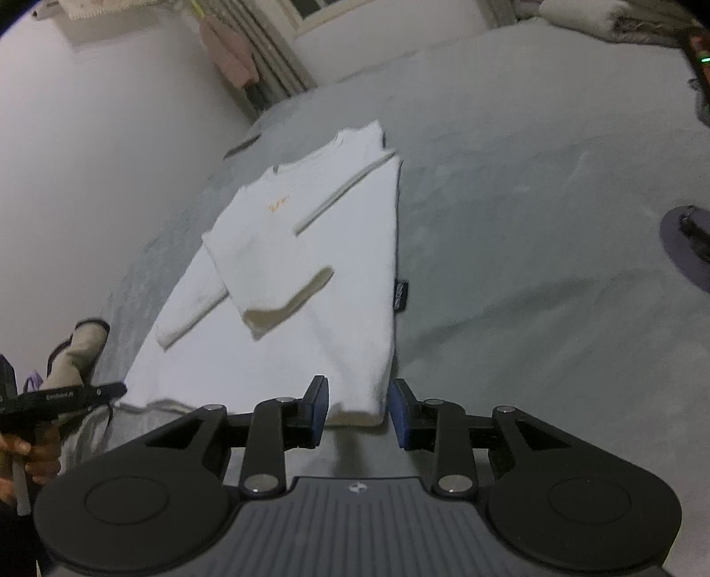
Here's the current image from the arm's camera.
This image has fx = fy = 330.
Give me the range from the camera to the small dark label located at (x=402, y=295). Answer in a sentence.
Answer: The image puts the small dark label located at (x=402, y=295) at a depth of 23.3 cm.
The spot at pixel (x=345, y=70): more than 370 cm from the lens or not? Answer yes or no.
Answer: no
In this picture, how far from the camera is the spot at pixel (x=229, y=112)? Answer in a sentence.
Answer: Measured from the camera, the spot at pixel (x=229, y=112) is 213.4 cm away.
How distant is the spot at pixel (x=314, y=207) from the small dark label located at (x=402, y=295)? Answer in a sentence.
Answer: The actual distance between the small dark label located at (x=402, y=295) and the spot at pixel (x=314, y=207) is close to 20.8 cm.
